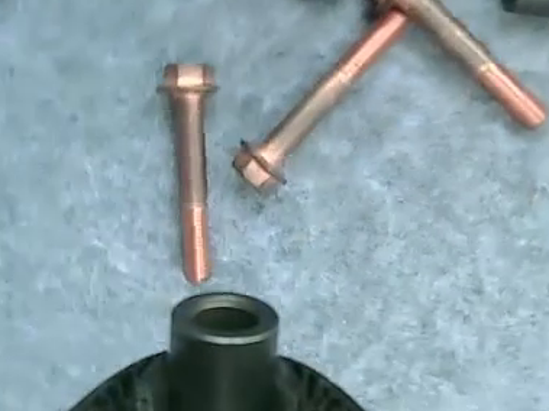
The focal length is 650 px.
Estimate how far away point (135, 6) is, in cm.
22.0
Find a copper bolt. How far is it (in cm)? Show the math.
Location: (186, 83)
Edges: (187, 64), (187, 278)
Size in the image = 278 - 64 = 214 px
Physical size: about 7.4 cm
Depth = focal length * physical size / size in the image = 650 * 7.4 / 214 = 22.5 cm
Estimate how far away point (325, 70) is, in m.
0.224
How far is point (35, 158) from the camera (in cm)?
23.1
